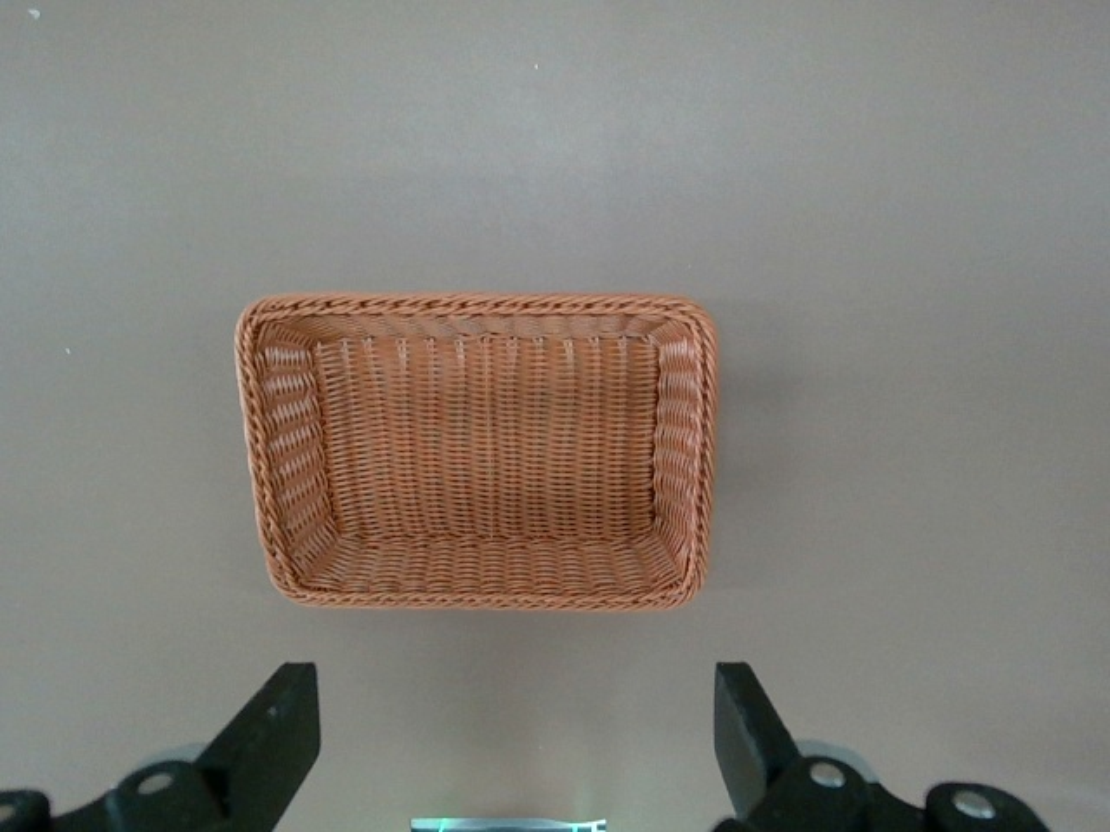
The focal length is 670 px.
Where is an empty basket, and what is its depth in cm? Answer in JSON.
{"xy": [469, 311], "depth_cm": 46.7}
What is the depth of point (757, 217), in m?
0.505
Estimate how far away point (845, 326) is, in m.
0.525
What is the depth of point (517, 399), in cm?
54.2
